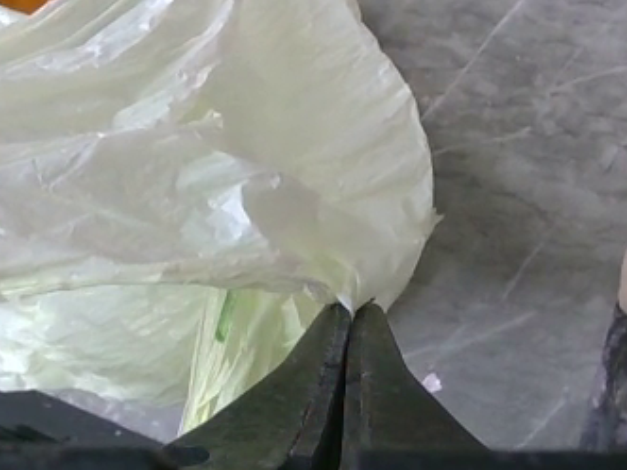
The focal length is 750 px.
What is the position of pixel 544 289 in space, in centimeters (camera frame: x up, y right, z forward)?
(-2.4, 10.1, 31.7)

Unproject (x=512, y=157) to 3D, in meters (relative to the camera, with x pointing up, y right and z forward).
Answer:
(0.034, 0.088, 0.320)

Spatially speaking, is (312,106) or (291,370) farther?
(312,106)

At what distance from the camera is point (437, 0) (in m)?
0.328

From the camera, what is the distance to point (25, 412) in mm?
383

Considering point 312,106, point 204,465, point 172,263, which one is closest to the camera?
point 204,465

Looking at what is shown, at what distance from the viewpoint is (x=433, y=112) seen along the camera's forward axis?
1.080 feet

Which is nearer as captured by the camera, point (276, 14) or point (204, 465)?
point (204, 465)

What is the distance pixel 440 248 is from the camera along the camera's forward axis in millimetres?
328

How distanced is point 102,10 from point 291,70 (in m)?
0.041

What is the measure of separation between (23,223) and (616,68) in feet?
0.856

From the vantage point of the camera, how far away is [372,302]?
0.472 feet

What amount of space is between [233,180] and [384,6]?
0.716 ft

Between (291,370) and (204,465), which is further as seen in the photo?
(291,370)

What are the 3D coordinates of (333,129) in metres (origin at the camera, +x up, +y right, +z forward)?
(0.023, 0.005, 0.163)

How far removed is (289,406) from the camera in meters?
0.093

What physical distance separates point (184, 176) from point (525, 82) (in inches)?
8.63

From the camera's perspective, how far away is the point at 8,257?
13.3cm

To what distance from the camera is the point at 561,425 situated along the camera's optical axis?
12.38 inches

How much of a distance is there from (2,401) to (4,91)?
281 millimetres

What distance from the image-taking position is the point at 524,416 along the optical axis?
319mm

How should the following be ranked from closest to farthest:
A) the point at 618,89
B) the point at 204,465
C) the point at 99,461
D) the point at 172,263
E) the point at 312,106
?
the point at 99,461 < the point at 204,465 < the point at 172,263 < the point at 312,106 < the point at 618,89

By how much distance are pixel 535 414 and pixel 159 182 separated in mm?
234
